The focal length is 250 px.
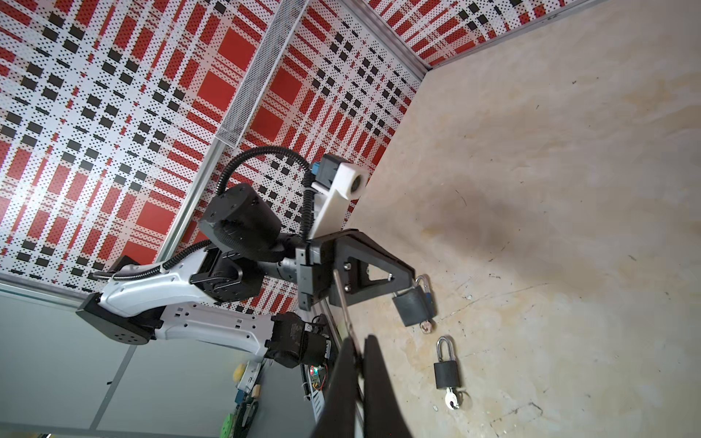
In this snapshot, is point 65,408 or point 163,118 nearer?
point 163,118

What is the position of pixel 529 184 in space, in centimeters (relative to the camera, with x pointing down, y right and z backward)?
(-3.9, 24.4, -34.3)

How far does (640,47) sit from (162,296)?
695 millimetres

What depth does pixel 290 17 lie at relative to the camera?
62.9cm

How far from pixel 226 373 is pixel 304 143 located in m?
0.799

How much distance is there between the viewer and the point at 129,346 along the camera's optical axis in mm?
743

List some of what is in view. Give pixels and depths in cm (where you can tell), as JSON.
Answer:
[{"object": "silver key", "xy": [452, 402], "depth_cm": 30.8}, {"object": "black padlock", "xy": [412, 307], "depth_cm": 23.0}, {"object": "small key", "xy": [426, 326]}]

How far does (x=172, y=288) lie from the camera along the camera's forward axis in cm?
34.0

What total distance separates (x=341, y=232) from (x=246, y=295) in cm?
15.3

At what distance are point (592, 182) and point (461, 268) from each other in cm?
18.4

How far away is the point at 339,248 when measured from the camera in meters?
0.245

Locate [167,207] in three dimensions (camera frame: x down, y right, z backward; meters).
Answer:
(-0.018, -0.519, -0.679)

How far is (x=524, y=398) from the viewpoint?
253 millimetres

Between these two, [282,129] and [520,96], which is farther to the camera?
[282,129]

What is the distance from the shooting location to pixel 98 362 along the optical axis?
72.4cm

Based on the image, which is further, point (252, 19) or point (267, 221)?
point (252, 19)

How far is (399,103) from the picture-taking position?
0.832m

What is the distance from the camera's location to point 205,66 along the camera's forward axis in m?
0.634
